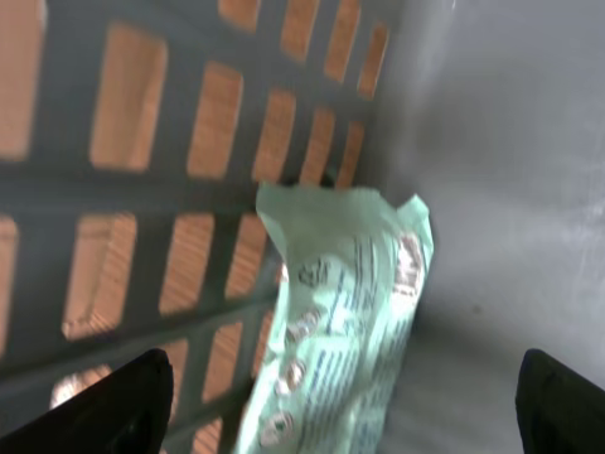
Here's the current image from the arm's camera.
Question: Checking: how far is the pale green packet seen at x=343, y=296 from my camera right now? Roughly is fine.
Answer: About 0.13 m.

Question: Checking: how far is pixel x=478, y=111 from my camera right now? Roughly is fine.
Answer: About 0.16 m.

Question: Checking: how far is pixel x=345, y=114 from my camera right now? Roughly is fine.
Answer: About 0.14 m.

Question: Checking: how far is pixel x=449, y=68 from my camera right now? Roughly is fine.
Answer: About 0.16 m.

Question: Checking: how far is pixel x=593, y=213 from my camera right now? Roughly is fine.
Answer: About 0.14 m.

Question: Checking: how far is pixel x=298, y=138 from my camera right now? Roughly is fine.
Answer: About 0.13 m.

